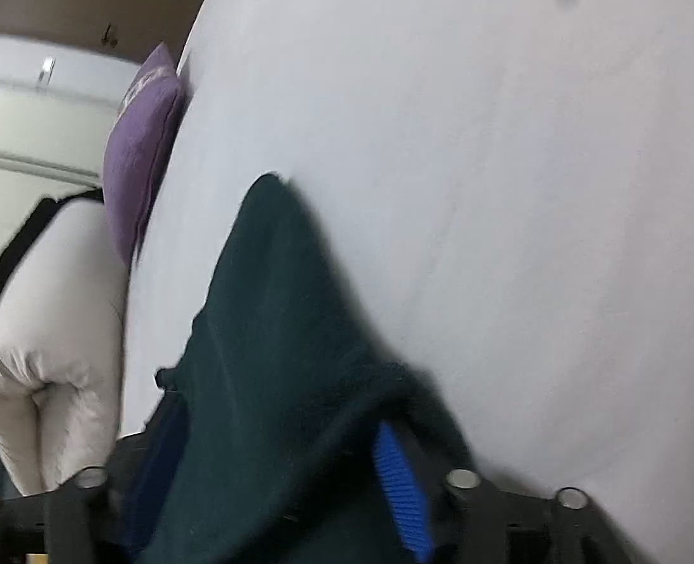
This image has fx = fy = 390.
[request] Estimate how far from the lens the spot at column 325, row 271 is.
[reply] Roughly 0.140 meters.
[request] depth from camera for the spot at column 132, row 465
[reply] Roughly 0.066 meters.
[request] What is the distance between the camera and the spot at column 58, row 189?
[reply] Roughly 1.860 meters.
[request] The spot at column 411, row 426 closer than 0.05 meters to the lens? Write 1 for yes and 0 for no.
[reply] 0
